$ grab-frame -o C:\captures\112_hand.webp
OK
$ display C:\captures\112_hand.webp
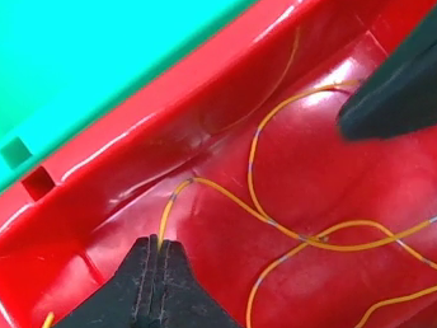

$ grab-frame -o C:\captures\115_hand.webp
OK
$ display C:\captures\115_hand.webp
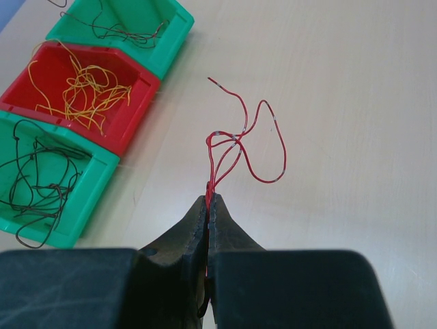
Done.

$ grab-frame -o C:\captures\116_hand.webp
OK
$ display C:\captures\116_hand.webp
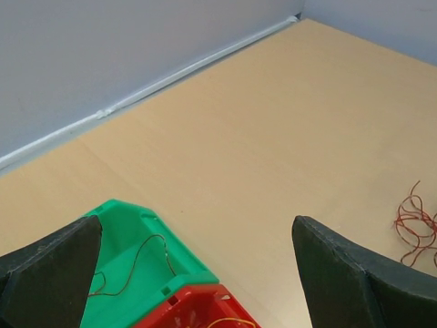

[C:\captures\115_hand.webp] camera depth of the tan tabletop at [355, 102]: 32 cm.
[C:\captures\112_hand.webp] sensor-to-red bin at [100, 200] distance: 16 cm.
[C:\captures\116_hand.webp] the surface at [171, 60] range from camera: 65 cm.
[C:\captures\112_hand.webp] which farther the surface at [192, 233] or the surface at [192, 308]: The surface at [192, 233].
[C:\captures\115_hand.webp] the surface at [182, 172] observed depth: 33 cm.
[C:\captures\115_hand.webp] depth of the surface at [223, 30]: 42 cm.
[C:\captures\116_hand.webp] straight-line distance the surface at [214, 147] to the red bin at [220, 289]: 24 cm.
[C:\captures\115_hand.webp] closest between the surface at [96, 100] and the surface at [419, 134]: The surface at [419, 134].
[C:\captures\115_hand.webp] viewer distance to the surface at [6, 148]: 36 cm.
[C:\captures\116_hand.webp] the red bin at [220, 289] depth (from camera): 32 cm.
